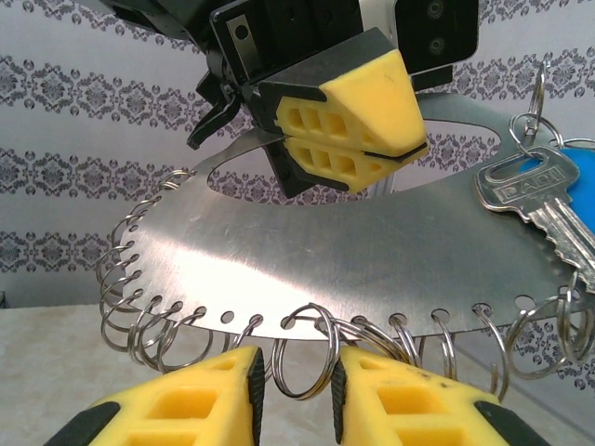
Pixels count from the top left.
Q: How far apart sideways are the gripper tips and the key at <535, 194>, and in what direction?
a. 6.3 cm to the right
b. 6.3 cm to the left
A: a.
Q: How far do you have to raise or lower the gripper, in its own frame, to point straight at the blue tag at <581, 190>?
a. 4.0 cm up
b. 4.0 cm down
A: a.
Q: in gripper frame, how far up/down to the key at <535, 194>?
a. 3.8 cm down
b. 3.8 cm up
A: b.
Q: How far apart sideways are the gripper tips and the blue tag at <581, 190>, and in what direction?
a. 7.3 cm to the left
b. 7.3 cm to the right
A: b.
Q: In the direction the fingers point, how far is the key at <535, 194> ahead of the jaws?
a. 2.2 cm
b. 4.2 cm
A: a.
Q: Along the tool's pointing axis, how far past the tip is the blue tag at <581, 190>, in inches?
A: 0.8 in.
